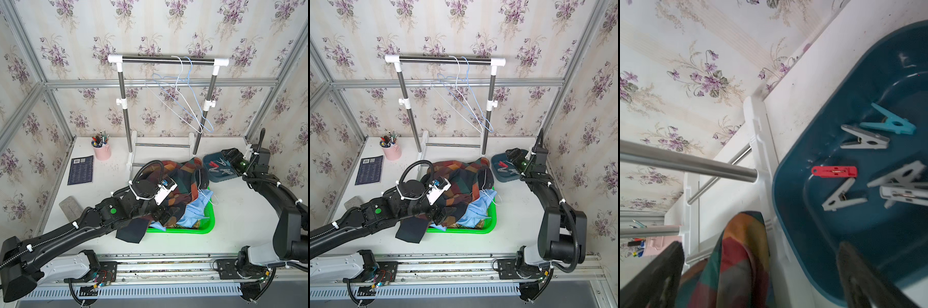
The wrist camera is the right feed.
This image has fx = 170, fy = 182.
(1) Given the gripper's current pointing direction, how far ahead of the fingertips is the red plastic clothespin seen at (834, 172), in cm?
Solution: 13.9 cm
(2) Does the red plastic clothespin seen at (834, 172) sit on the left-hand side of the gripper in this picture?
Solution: no
